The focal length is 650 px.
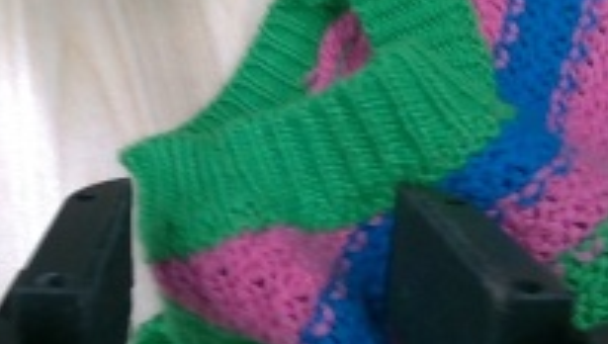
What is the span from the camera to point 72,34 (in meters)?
0.17

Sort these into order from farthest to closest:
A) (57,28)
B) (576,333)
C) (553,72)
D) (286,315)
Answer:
(57,28)
(553,72)
(286,315)
(576,333)

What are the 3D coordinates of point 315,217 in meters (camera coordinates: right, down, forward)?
(0.002, 0.008, 0.107)

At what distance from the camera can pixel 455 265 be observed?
75 mm

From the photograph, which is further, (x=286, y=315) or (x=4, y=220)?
(x=4, y=220)

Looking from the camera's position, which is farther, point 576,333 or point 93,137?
point 93,137

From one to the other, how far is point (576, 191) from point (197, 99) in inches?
3.60

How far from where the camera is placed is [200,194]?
0.10 m

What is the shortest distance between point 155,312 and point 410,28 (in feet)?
0.29

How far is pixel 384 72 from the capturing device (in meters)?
0.10

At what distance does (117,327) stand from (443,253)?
4.3 centimetres

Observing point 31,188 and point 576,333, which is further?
point 31,188

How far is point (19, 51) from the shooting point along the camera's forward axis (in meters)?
0.17

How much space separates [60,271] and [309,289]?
0.04m

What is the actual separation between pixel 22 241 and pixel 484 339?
123 mm

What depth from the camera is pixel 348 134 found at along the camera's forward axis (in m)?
0.11

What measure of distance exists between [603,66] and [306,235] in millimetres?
80

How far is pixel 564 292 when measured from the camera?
0.227 ft

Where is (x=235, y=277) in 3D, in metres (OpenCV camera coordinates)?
(-0.011, 0.017, 0.103)

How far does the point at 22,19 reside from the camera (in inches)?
6.67

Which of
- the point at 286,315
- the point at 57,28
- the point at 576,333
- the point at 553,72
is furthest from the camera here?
the point at 57,28

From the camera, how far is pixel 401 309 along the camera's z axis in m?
0.09

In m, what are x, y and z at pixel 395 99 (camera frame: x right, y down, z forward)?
(0.014, -0.011, 0.102)
